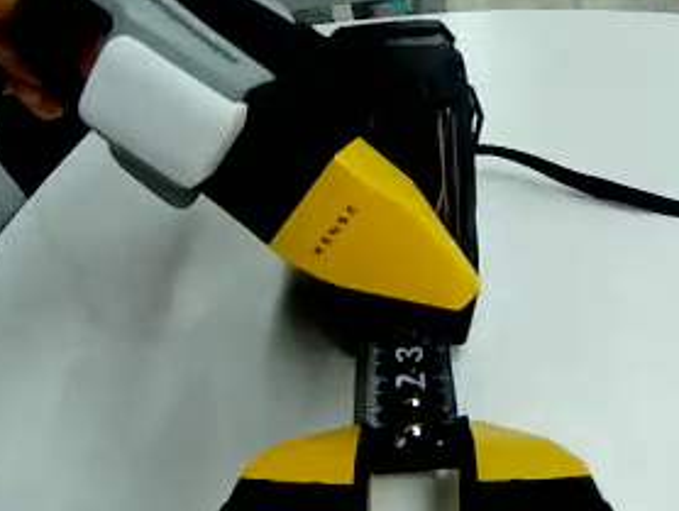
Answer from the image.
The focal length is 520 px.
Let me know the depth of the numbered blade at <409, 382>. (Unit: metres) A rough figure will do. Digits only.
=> 0.13
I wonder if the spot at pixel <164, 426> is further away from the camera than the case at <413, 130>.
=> yes
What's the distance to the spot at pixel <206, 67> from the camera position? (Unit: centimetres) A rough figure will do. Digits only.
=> 10
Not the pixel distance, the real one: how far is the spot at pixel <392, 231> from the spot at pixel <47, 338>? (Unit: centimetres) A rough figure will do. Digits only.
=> 15
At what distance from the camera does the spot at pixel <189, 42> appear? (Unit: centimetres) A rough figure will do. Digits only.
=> 10
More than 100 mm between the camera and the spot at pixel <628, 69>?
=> yes
